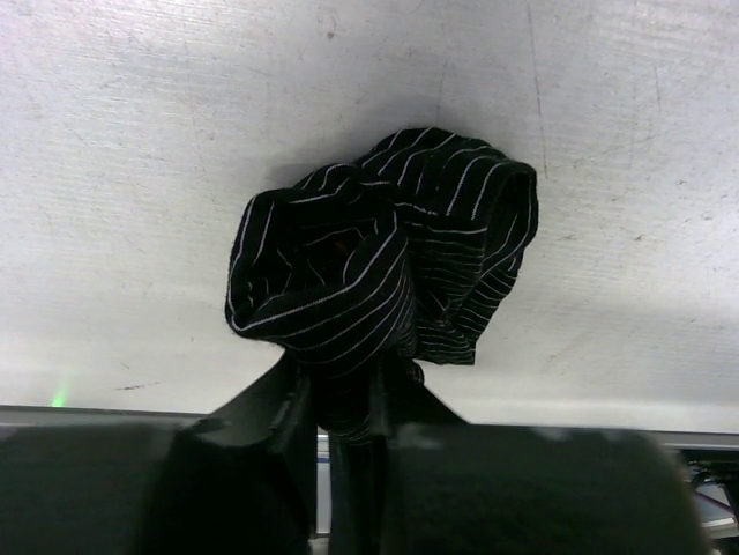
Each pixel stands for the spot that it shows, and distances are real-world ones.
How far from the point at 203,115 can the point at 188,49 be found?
16mm

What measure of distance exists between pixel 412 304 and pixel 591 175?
0.063 metres

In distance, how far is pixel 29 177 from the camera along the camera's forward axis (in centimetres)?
12.3

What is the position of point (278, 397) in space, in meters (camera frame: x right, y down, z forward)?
(-0.017, 0.022, 0.088)

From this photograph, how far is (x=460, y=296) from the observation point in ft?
0.441

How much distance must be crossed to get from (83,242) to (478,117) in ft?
0.417

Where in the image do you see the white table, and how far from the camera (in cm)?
[139,139], 11.4 cm

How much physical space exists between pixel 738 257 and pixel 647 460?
17.4 centimetres

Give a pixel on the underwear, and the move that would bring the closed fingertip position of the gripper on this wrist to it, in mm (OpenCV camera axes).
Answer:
[381,254], offset (8, -24, -43)

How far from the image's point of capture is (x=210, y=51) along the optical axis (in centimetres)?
9.6

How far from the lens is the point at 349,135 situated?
0.377 feet

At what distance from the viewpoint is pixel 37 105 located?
0.105 meters

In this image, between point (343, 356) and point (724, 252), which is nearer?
point (343, 356)

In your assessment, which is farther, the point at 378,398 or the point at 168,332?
the point at 168,332

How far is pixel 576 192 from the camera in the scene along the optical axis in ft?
0.437

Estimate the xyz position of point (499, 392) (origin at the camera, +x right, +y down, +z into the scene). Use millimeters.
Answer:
(76, 63, 262)

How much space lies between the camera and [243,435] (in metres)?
0.066

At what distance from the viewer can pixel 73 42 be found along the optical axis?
94mm

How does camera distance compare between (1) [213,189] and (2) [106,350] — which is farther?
(2) [106,350]
